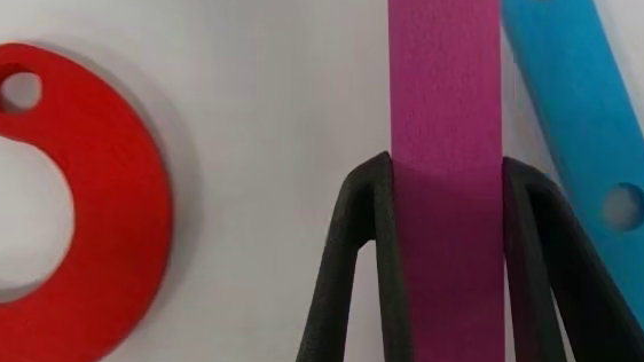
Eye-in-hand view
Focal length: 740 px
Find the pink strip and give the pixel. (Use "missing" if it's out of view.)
(442, 13)
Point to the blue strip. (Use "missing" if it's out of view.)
(605, 183)
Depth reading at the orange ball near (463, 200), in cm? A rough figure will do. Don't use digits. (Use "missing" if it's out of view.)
missing
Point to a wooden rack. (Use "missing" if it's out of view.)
missing
